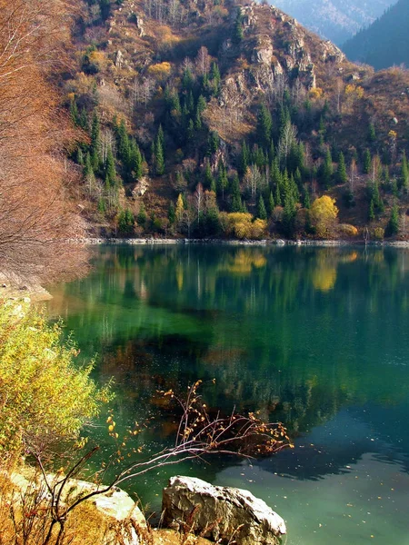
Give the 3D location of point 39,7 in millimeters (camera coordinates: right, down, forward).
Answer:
(-3550, -5702, 9367)

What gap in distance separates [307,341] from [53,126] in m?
17.9

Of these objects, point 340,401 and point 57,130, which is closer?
point 57,130

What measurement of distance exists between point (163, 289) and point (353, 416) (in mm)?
29270

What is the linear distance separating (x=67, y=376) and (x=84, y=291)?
1244 inches

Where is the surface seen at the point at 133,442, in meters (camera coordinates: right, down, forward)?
(-2.08, 4.97, 12.70)

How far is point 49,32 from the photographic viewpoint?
967cm

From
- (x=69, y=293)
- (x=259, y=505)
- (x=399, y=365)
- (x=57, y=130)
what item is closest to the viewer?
(x=259, y=505)

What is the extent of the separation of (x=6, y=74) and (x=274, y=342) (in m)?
19.3

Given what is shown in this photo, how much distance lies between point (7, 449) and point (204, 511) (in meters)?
3.81

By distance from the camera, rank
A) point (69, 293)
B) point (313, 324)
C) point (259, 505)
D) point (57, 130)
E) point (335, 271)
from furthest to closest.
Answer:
point (335, 271) → point (69, 293) → point (313, 324) → point (57, 130) → point (259, 505)

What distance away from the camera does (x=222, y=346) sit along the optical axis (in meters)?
23.5

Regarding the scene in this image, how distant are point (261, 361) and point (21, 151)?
46.1ft

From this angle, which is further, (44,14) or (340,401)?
(340,401)

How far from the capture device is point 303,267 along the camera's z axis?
59.8 metres

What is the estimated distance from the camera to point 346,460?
40.3 feet

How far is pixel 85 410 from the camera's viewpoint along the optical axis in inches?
436

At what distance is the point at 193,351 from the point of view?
22500 mm

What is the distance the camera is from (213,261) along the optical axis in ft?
226

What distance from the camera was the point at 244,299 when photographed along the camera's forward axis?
38.2 meters

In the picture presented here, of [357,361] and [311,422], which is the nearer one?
[311,422]

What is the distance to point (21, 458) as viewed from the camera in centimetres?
704

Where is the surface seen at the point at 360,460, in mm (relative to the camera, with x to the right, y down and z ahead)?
(4418, 5319, 12336)
